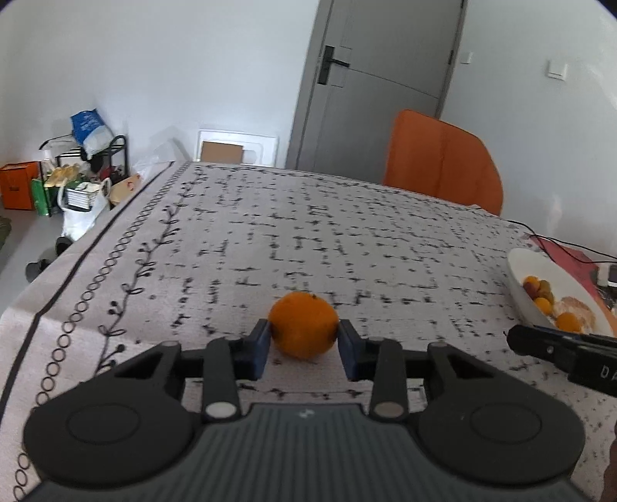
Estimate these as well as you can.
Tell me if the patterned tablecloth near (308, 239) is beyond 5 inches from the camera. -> Yes
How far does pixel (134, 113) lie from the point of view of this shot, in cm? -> I'd say 133.2 centimetres.
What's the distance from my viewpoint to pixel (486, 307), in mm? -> The depth is 255 millimetres.
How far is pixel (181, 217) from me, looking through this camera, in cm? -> Somewhere near 28.2 centimetres.
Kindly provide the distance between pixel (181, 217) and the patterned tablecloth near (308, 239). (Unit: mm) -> That's roughly 136 millimetres.
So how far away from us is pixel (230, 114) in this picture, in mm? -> Looks like 1447 millimetres.
